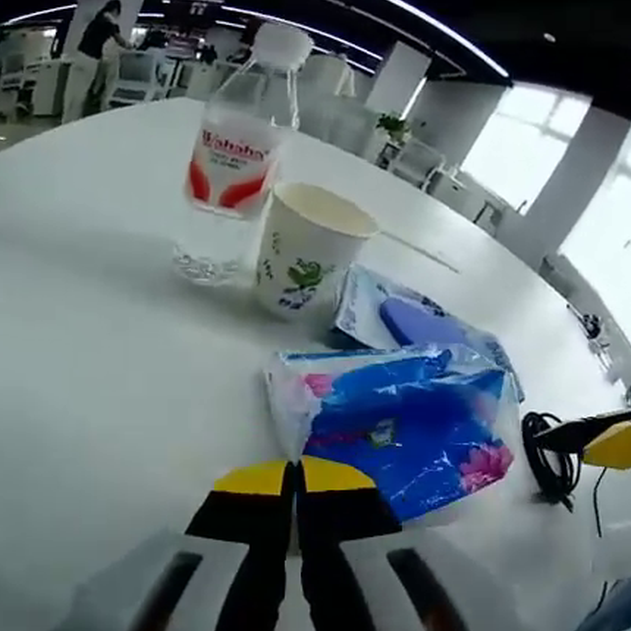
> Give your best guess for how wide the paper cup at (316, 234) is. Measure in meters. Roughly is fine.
0.06 m
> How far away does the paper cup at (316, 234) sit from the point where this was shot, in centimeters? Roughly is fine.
17 cm
